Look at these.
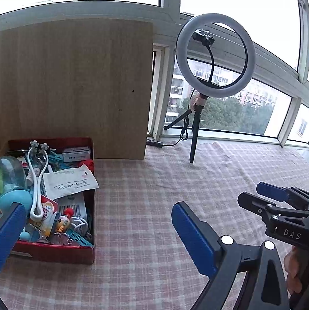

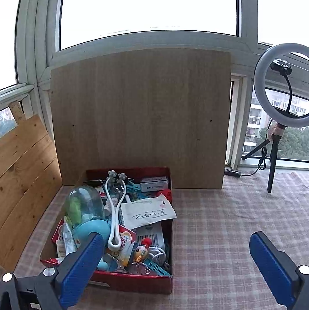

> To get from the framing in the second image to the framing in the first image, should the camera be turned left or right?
right
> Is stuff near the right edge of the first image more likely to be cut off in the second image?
yes
